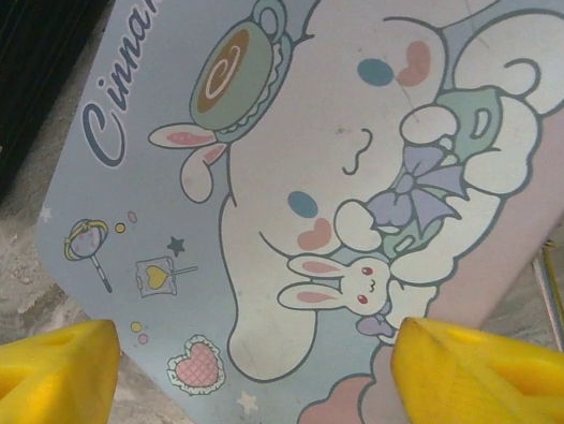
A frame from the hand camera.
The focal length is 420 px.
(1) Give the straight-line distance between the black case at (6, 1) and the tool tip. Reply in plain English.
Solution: The fingertips are 18.9 cm from the black case.
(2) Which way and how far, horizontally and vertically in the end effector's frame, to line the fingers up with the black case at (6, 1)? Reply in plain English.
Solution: Move 11.5 cm left and 6.5 cm up.
